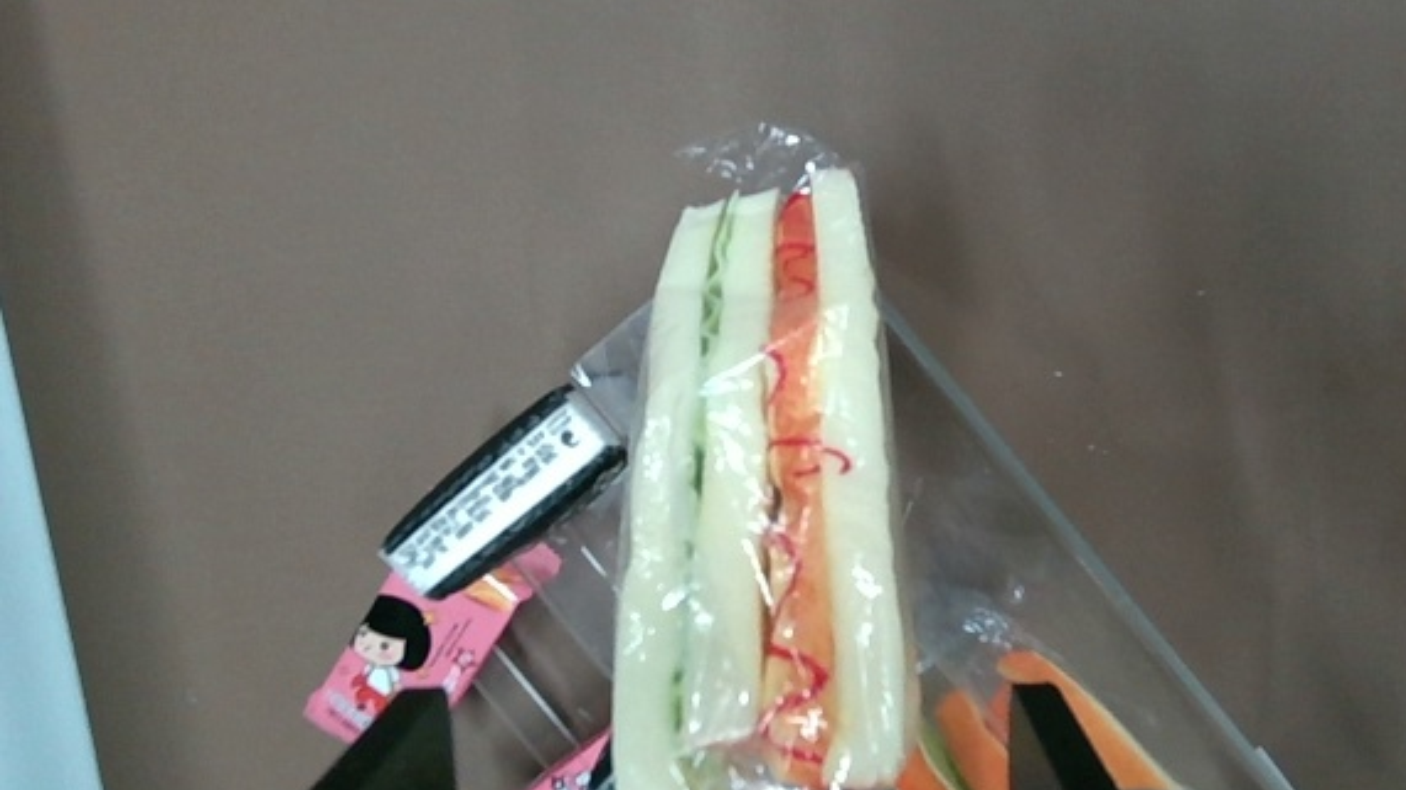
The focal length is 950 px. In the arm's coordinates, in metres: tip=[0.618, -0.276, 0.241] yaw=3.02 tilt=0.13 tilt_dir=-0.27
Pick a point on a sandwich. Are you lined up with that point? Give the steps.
Sandwich: at (764, 515)
Where the gripper would land: (740, 690)
Gap right in the image ~ 0.001 m
Gap up in the image ~ 0.022 m
Image right, in the arm's axes = (cos(yaw), sin(yaw)) = (cos(3.02), sin(3.02)) = (-0.993, 0.121)
Image up, in the arm's axes = (-sin(yaw), cos(yaw)) = (-0.121, -0.993)
Move = gap right * image right + gap up * image up = 0.001 * (-0.993, 0.121) + 0.022 * (-0.121, -0.993) = (-0.004, -0.022) m
Target = tip + move = (0.618, -0.276) + (-0.004, -0.022) = (0.614, -0.298) m
Distance to move = sqrt((-0.004)**2 + (-0.022)**2) = 0.022 m
Lined up (within 0.02 m)? 0.022 >= 0.02, so no
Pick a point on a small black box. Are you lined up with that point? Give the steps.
Small black box: at (506, 490)
Where the gripper would land: (740, 690)
Gap right in the image ~ -0.089 m
Gap up in the image ~ 0.007 m
Image right, in the arm's axes = (cos(yaw), sin(yaw)) = (cos(3.02), sin(3.02)) = (-0.993, 0.121)
Image up, in the arm's axes = (-sin(yaw), cos(yaw)) = (-0.121, -0.993)
Move = gap right * image right + gap up * image up = -0.089 * (-0.993, 0.121) + 0.007 * (-0.121, -0.993) = (0.088, -0.018) m
Target = tip + move = (0.618, -0.276) + (0.088, -0.018) = (0.706, -0.294) m
Distance to move = sqrt(0.088**2 + (-0.018)**2) = 0.090 m
Lined up (within 0.02 m)? 0.090 >= 0.02, so no
